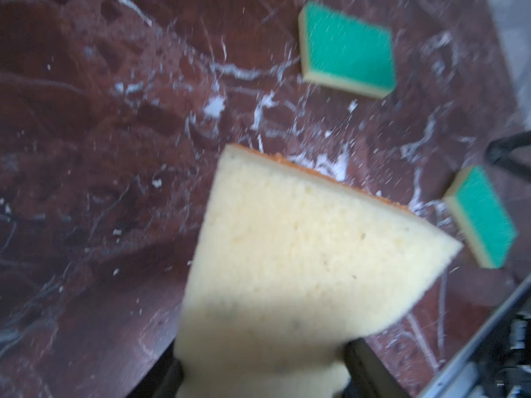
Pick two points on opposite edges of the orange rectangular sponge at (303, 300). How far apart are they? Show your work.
Actual size ≈ 5.9 cm
Edge pixels: (190, 269), (391, 324)
Size in pixels = √((391 - 190)² + (324 - 269)²) = 208 px
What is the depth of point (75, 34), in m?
0.163
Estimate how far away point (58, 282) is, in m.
0.145
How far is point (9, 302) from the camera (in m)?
0.135
